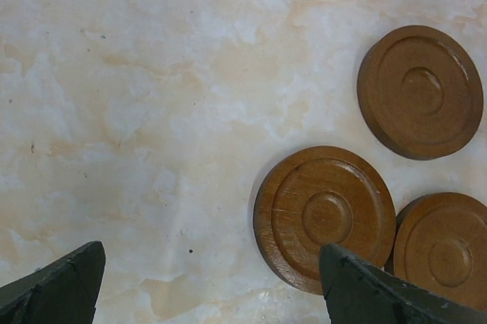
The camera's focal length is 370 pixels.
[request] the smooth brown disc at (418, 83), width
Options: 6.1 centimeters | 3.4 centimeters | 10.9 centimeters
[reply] 10.9 centimeters
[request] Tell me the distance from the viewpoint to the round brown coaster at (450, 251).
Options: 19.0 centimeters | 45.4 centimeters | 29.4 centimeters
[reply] 29.4 centimeters
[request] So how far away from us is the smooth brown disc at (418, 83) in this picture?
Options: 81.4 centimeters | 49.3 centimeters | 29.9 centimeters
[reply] 29.9 centimeters
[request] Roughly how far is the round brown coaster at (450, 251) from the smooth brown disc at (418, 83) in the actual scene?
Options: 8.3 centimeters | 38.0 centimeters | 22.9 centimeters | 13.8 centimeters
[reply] 13.8 centimeters
